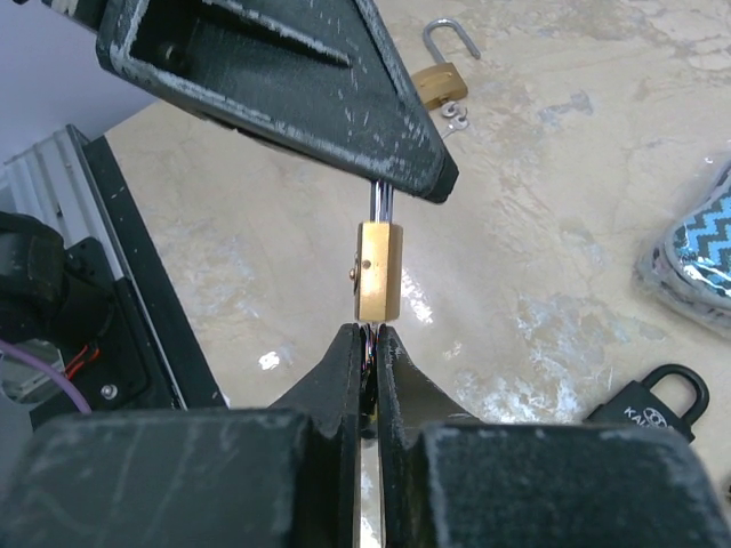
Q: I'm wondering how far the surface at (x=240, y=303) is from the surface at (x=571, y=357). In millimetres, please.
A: About 302 millimetres
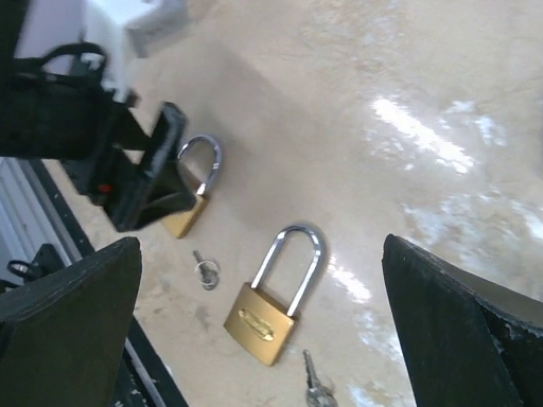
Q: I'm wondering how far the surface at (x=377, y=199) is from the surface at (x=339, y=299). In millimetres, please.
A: About 82 millimetres
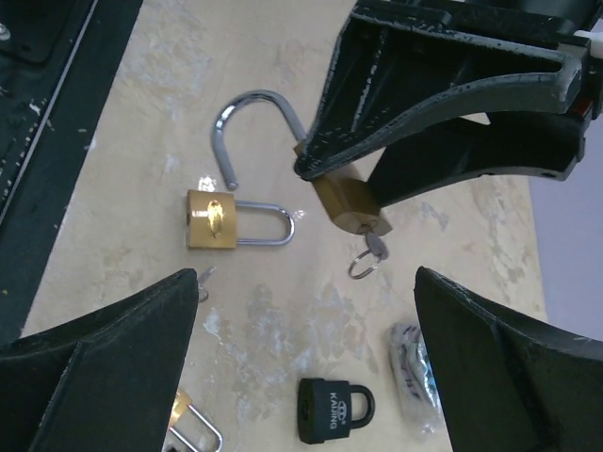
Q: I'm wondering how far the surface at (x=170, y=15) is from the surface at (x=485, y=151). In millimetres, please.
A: About 379 millimetres
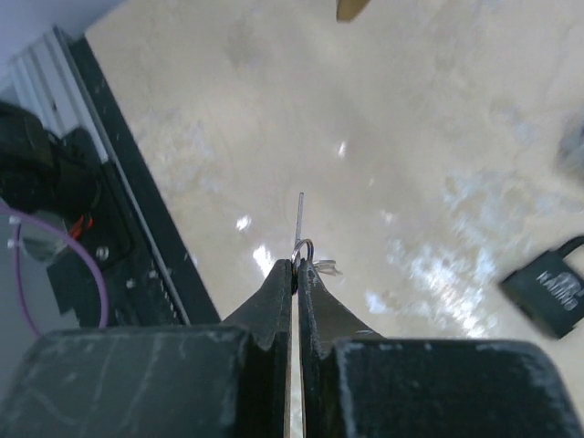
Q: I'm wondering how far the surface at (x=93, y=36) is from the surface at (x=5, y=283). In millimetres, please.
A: About 364 millimetres
